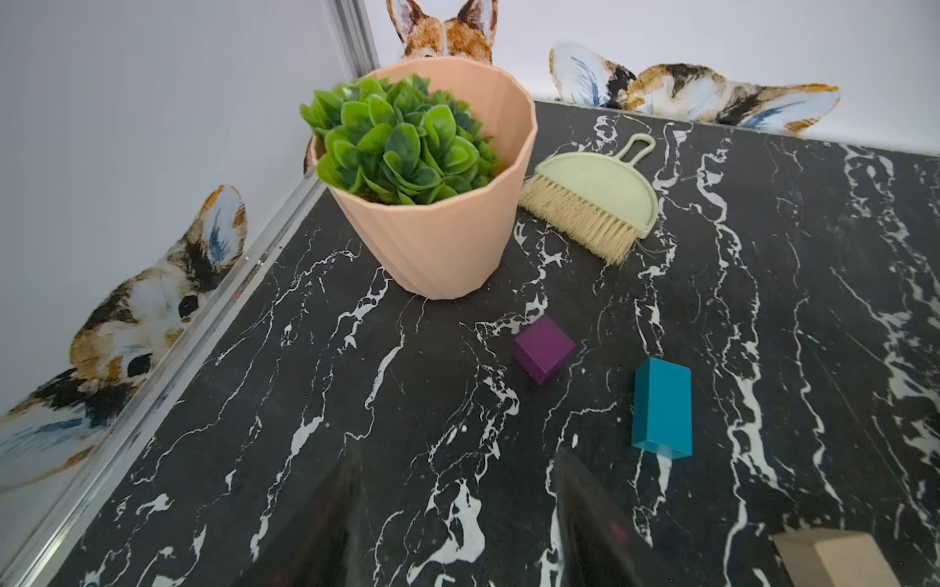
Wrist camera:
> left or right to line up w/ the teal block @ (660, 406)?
Right for the teal block @ (660, 406).
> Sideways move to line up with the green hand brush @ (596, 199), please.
Close to 12.8 centimetres to the right.
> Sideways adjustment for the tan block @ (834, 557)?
From here, 17.8 centimetres to the right.
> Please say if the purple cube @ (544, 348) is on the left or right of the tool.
I'm going with right.
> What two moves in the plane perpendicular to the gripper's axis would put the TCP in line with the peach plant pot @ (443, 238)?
The gripper should go 1.0 centimetres to the left and 2.4 centimetres up.
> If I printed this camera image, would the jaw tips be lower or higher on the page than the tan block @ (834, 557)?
The jaw tips are higher in the camera image.
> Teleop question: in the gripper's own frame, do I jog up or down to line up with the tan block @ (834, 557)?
To aim directly at the tan block @ (834, 557), the end effector must shift, in its own frame, down.
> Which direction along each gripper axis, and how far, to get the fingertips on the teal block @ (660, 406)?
Measured from the fingertips in the tool frame, the teal block @ (660, 406) lies 12.3 centimetres to the right, 6.4 centimetres down and 8.5 centimetres forward.
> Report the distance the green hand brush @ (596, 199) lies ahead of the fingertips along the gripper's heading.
24.8 centimetres forward.
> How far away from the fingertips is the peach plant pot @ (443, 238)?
Approximately 12.3 centimetres.
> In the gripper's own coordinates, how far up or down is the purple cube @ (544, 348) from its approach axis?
In the tool frame, the vertical correction needed to align with the purple cube @ (544, 348) is 4.6 centimetres down.
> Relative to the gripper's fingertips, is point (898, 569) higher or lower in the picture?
In the picture, point (898, 569) appears lower than the gripper's fingertips.
